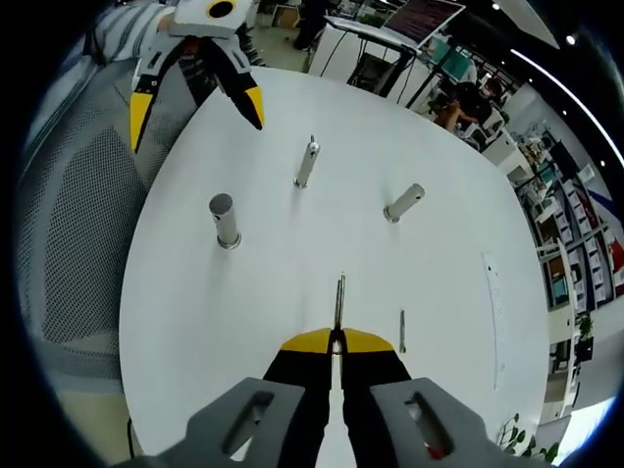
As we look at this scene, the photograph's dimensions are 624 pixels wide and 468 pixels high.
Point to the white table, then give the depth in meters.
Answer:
[245, 323], 0.174 meters

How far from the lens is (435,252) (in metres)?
0.27

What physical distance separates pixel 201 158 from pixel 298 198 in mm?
145

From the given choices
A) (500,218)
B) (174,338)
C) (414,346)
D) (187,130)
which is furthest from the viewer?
(500,218)

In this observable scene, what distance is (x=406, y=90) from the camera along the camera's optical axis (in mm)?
1488

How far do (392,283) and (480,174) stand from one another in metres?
0.56

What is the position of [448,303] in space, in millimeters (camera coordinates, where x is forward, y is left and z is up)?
(243, -198, -102)

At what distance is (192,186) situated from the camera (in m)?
0.22

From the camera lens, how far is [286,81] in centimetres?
37.6

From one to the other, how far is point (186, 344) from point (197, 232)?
0.12 metres

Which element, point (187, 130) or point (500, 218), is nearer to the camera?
point (187, 130)

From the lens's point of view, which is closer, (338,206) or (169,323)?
(169,323)

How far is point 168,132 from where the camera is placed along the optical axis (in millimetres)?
236

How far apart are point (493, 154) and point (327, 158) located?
11.282 feet

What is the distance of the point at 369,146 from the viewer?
13.21 inches

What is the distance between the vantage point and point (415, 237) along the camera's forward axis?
27.5 cm

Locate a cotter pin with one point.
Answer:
[338,301]

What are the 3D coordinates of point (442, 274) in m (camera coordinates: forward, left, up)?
(0.262, -0.192, -0.059)

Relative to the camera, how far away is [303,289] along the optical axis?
204 millimetres
